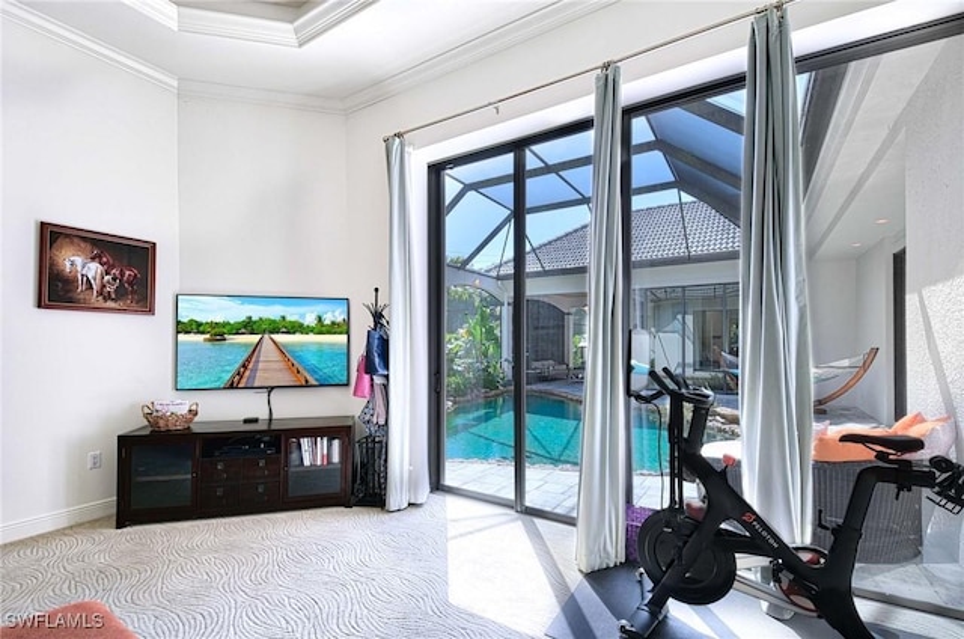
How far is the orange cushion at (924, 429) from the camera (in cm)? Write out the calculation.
Endpoints: (903, 433), (949, 420)
Physical size: about 21.5 cm
Apparent size = sqrt((949 - 903)^2 + (433 - 420)^2) = 48 px
Focal length: about 480 px
Distance from the camera = focal length * physical size / apparent size = 480 * 21.5 / 48 = 215.0 cm
